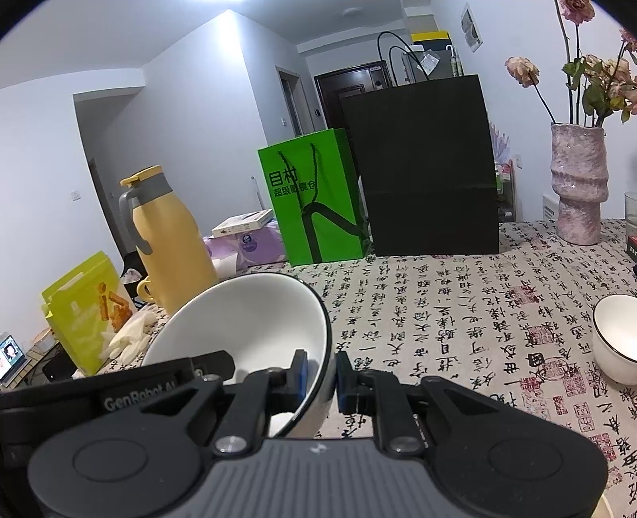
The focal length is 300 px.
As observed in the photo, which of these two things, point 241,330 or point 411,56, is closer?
point 241,330

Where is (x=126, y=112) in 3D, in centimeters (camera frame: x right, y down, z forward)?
(-254.6, -230.6, 277.8)

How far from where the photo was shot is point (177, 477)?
43 mm

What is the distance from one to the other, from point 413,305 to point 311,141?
370 mm

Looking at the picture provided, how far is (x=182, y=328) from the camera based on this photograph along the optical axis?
165mm

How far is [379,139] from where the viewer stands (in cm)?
49.7

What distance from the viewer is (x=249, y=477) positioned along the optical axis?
0.047 m

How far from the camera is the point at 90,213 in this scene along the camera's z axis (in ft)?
7.120

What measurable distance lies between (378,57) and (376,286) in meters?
4.932

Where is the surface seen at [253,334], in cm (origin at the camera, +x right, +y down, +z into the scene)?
(-4.0, 2.8, 17.3)

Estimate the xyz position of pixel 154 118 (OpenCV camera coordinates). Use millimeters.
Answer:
(-2015, -2061, 2761)

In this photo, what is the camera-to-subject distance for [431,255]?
562 millimetres

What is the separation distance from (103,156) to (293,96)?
2966 millimetres

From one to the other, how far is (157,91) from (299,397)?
155.86 inches

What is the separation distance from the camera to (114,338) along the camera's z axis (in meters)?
0.523

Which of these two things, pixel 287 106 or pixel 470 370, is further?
pixel 287 106

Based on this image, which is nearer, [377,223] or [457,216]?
[457,216]

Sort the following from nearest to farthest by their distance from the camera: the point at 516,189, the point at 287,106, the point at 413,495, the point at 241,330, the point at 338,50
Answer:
the point at 413,495 < the point at 241,330 < the point at 516,189 < the point at 287,106 < the point at 338,50

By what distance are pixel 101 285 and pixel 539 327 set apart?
0.819 metres

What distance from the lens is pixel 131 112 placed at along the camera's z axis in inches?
108.90

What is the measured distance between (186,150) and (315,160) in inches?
121.77

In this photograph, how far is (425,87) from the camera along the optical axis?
1.343ft

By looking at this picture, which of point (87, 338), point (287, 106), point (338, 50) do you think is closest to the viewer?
point (87, 338)
